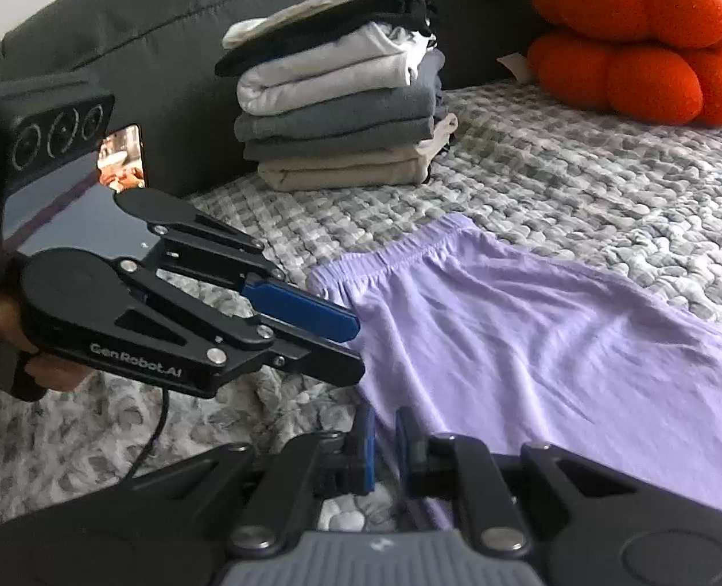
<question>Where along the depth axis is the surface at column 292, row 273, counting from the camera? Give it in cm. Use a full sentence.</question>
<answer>The surface at column 292, row 273 lies at roughly 33.1cm from the camera.</answer>
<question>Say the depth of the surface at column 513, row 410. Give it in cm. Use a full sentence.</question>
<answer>Measured from the camera, the surface at column 513, row 410 is 16.2cm away.</answer>
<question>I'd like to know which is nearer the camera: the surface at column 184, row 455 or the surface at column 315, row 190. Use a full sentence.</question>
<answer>Looking at the surface at column 184, row 455 and the surface at column 315, row 190, the camera sits closer to the surface at column 184, row 455.</answer>
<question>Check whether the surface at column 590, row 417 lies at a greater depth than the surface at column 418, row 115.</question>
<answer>No</answer>
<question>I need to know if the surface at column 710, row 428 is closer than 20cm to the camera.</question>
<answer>Yes</answer>
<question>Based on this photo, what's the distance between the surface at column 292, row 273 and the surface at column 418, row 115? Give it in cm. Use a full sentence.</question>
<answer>The direct distance between the surface at column 292, row 273 and the surface at column 418, row 115 works out to 18.3cm.</answer>
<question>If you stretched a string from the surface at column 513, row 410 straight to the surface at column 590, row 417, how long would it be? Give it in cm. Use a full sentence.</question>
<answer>The surface at column 513, row 410 and the surface at column 590, row 417 are 3.3cm apart.</answer>
